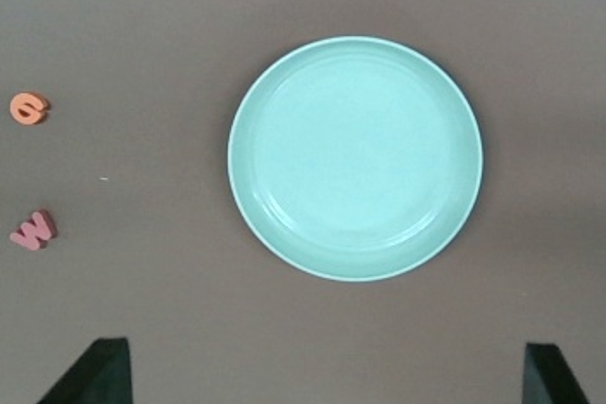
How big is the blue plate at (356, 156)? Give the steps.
Real span ≈ 19.8 cm
Edge pixels: (267, 71), (442, 247)
Span in the image = √((442 − 267)² + (247 − 71)²) = 248 px
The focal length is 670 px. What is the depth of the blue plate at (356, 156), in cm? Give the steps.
Distance from the camera = focal length × real span / span in the image = 670 × 19.8 / 248 = 53.5 cm
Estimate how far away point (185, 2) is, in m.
0.520
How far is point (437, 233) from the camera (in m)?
0.541
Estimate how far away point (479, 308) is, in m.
0.572
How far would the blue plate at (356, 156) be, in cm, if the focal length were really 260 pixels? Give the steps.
Distance from the camera = focal length × real span / span in the image = 260 × 19.8 / 248 = 20.8 cm
